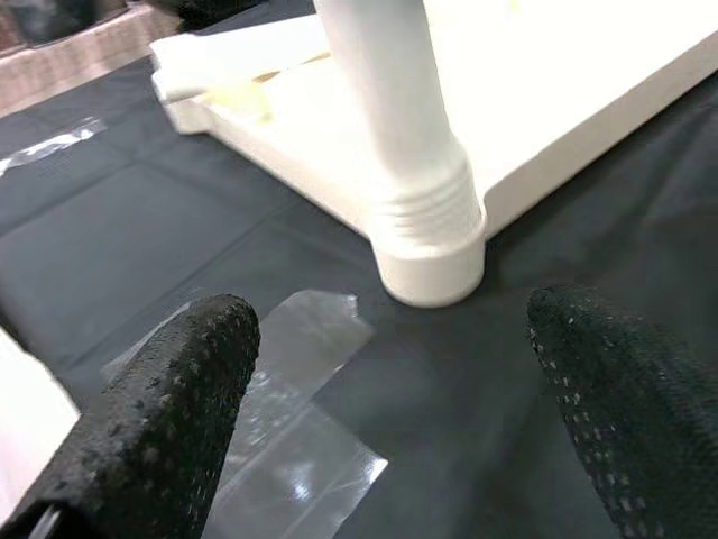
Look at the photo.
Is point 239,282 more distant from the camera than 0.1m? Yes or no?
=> Yes
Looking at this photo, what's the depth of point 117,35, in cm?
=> 92.6cm
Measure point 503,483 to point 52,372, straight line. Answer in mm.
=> 205mm
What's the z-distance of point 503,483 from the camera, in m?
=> 0.138m
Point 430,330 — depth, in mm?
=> 185mm
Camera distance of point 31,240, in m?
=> 0.310m
